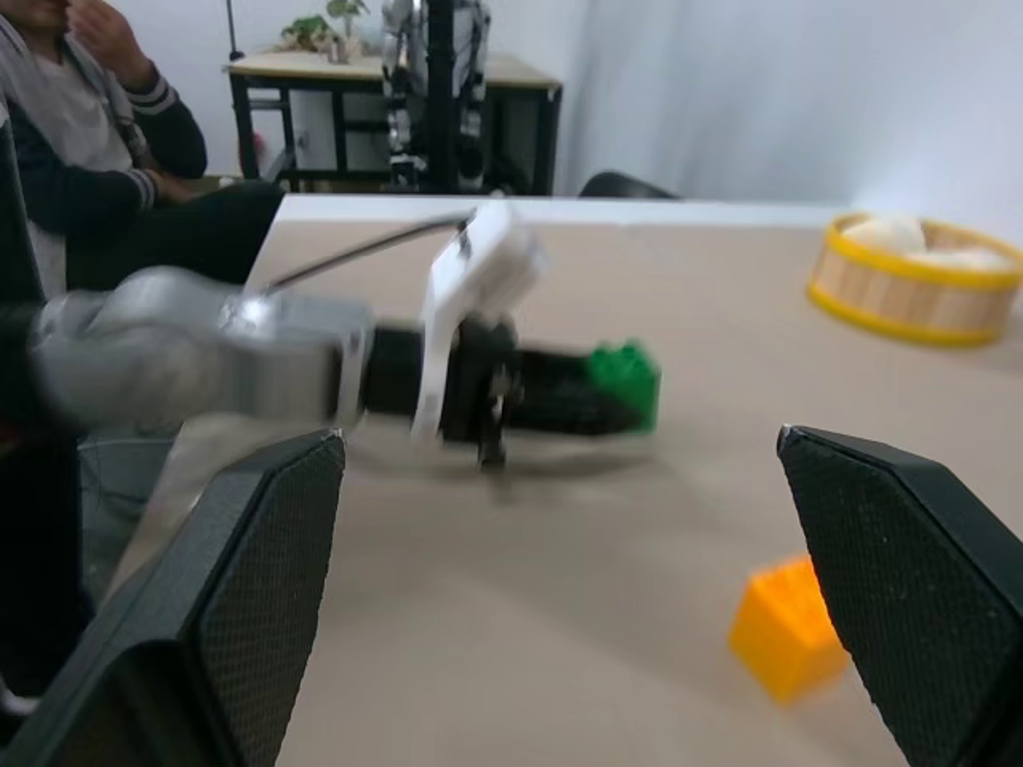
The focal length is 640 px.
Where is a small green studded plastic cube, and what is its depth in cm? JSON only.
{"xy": [624, 371], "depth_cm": 32.8}
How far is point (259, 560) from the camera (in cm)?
6.8
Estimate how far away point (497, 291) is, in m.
0.278
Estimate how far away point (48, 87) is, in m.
0.972
